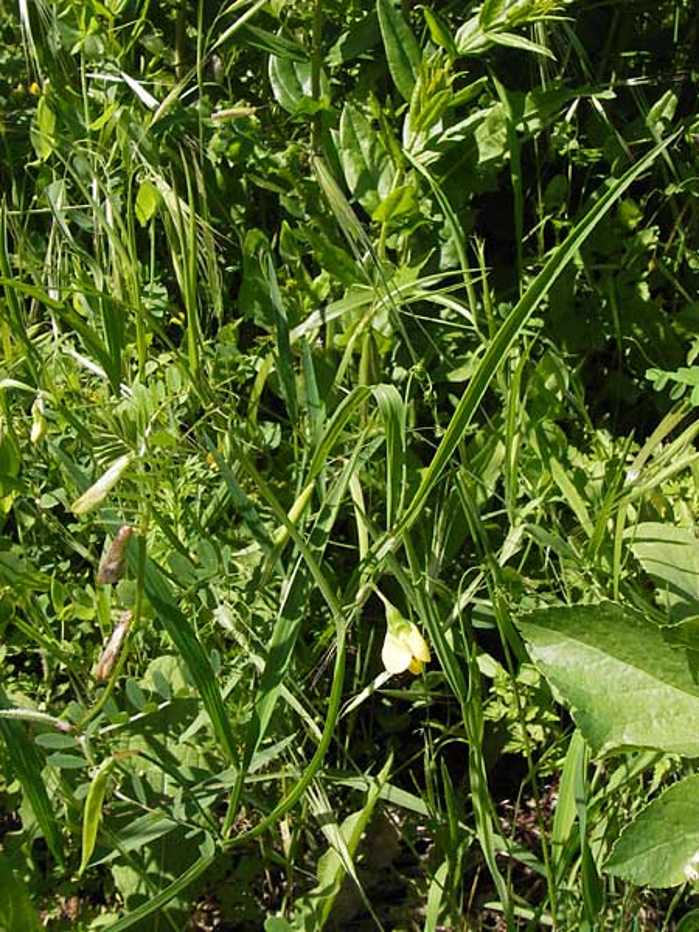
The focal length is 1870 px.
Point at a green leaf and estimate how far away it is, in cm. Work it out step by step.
Location: (518, 326)
Edge pixels: (396, 538), (673, 134)
Size in the image = sqrt((673 - 396)^2 + (538 - 134)^2) = 490 px
Actual size ≈ 15.3 cm
Depth = focal length * actual size / size in the image = 1870 * 15.3 / 490 = 58.4 cm
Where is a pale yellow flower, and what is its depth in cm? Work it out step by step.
Location: (403, 645)
Edge pixels: (389, 603), (415, 674)
Size in the image = sqrt((415 - 389)^2 + (674 - 603)^2) = 76 px
Actual size ≈ 2.5 cm
Depth = focal length * actual size / size in the image = 1870 * 2.5 / 76 = 61.5 cm
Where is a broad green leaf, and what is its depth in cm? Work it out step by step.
Location: (364, 160)
Edge pixels: (348, 104), (376, 207)
Size in the image = sqrt((376 - 348)^2 + (207 - 104)^2) = 107 px
Actual size ≈ 4.2 cm
Depth = focal length * actual size / size in the image = 1870 * 4.2 / 107 = 73.4 cm
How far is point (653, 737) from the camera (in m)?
0.630
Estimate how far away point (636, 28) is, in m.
0.863
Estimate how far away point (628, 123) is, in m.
0.848
